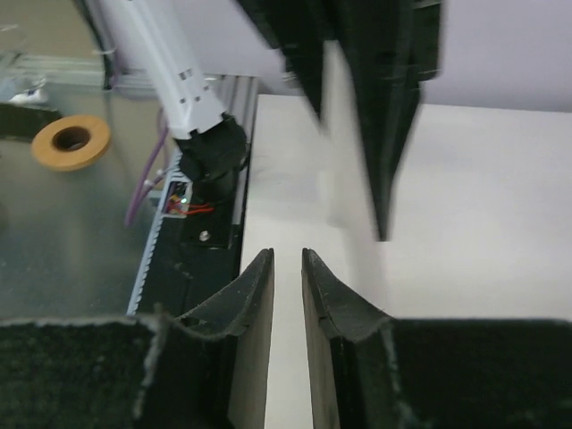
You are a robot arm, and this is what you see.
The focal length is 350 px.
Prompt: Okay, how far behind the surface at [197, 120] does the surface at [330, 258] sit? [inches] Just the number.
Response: 3.7

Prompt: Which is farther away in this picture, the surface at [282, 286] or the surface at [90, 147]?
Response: surface at [90, 147]

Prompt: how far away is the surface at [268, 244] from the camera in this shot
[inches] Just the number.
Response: 20.7

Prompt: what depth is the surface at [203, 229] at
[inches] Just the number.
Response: 20.6

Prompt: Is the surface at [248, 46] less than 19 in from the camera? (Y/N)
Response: N

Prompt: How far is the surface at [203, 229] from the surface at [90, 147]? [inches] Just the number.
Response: 9.7

